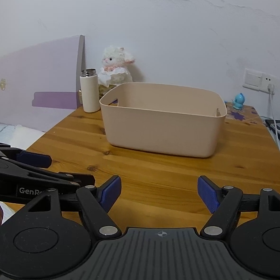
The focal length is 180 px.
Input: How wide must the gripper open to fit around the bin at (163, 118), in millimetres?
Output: around 268 mm
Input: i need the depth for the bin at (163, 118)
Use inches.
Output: around 14.0 in
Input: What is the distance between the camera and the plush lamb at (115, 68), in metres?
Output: around 0.683 m
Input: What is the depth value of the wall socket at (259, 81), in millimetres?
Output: around 701 mm
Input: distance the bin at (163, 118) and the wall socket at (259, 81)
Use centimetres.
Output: around 60.3 cm
